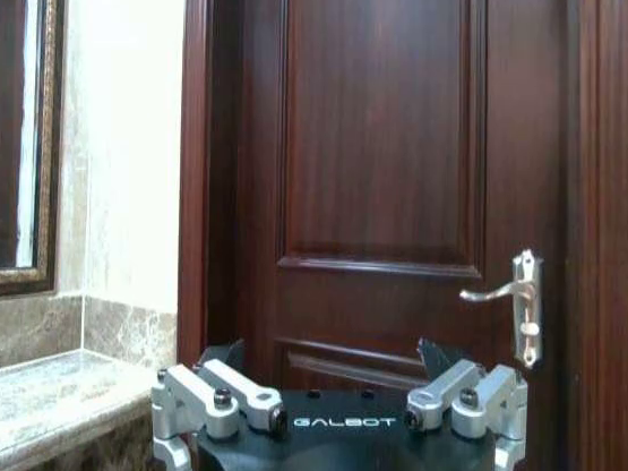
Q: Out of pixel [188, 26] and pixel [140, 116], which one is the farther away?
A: Pixel [140, 116] is more distant.
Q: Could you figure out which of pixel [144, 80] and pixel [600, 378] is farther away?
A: The farther one is pixel [144, 80].
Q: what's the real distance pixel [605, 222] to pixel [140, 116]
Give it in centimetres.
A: Around 96.6 centimetres, point to point.
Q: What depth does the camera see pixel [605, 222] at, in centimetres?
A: Pixel [605, 222] sits about 46.5 centimetres away.
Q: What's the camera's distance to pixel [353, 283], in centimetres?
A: Depth: 74.4 centimetres.
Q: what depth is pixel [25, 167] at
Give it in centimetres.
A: Pixel [25, 167] sits about 86.4 centimetres away.
